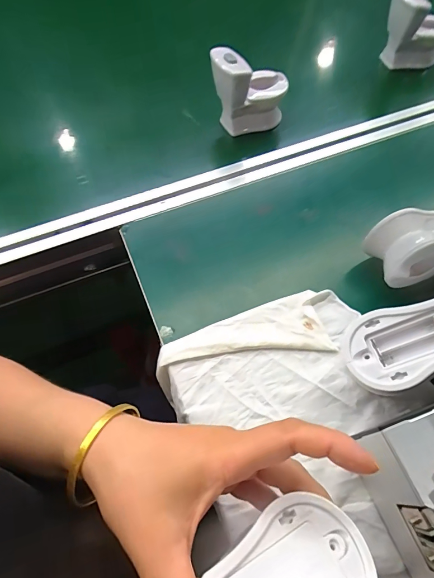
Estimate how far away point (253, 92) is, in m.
0.441
